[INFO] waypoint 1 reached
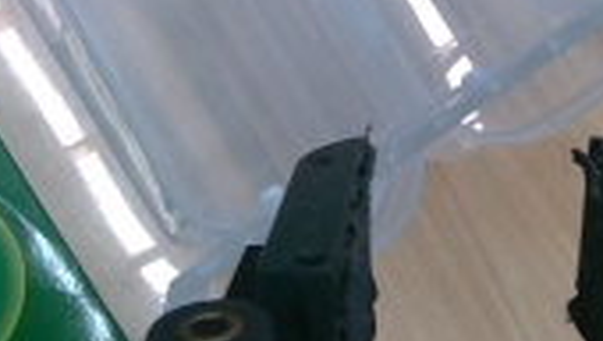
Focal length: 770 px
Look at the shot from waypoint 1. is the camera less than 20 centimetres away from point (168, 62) no
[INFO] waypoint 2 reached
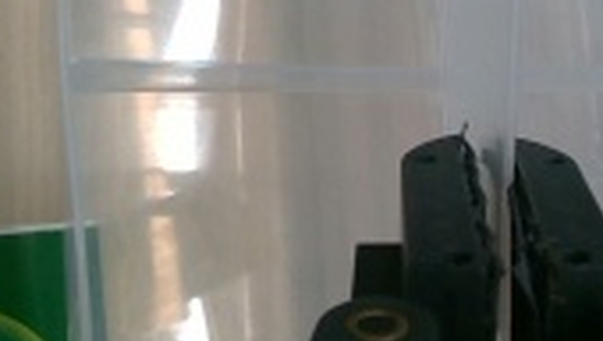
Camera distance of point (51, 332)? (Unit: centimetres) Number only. 18.9
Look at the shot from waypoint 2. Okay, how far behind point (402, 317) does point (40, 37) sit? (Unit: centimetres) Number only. 20.2
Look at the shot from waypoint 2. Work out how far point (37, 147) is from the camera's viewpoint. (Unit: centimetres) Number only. 27.3
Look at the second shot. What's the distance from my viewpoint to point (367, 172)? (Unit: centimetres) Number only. 31.2
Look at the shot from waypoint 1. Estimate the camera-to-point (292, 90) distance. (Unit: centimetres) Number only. 31.5
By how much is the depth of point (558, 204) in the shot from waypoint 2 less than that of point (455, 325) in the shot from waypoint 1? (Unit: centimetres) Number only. 23.0
